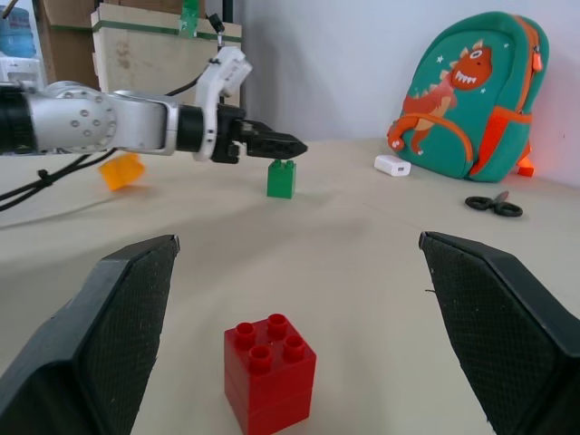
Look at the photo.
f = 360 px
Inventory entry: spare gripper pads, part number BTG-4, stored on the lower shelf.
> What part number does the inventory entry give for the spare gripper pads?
Part number BTG-4
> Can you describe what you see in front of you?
I see a pale tabletop with a few coloured blocks, a pair of scissors, a child's backpack and another robot arm reaching in from the left, with my gripper's dark fingers at the edges.
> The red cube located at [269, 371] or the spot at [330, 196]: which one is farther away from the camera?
The spot at [330, 196]
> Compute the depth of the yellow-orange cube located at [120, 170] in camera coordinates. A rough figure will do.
42 cm
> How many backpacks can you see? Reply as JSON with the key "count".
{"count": 1}
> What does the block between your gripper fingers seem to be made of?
It seems to be made of plastic.
